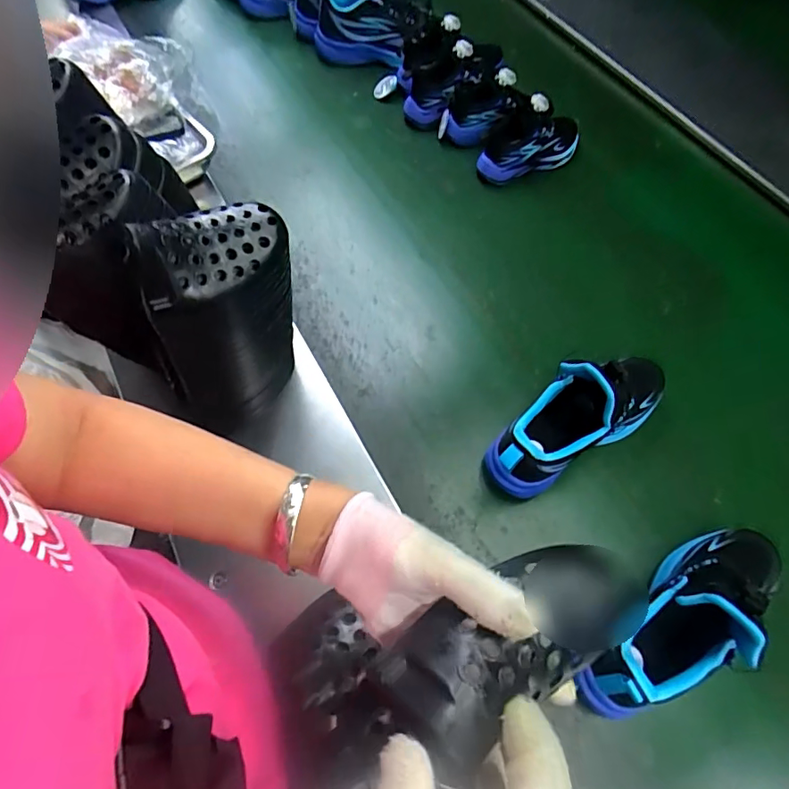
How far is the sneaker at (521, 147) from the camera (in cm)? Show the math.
Edges: (476, 161), (579, 132)
Actual span across the line of sight: about 17.7 cm
Apparent span = sqrt((579 - 476)^2 + (161 - 132)^2) = 107 px
Focal length: about 510 px
Distance = focal length * actual span / apparent span = 510 * 17.7 / 107 = 84.4 cm
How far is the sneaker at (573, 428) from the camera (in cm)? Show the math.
Edges: (505, 497), (645, 358)
Actual span across the line of sight: about 22.2 cm
Apparent span = sqrt((645 - 505)^2 + (497 - 358)^2) = 197 px
Distance = focal length * actual span / apparent span = 510 * 22.2 / 197 = 57.5 cm
